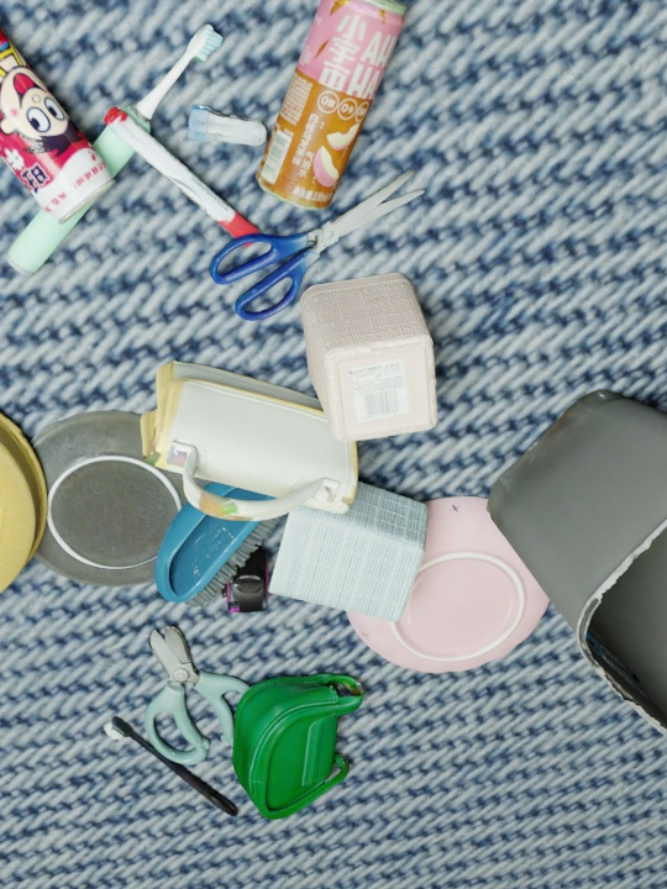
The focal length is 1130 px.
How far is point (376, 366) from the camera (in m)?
0.809
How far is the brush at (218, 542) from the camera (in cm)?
93.5
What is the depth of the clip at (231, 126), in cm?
80.6
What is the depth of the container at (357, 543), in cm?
93.4
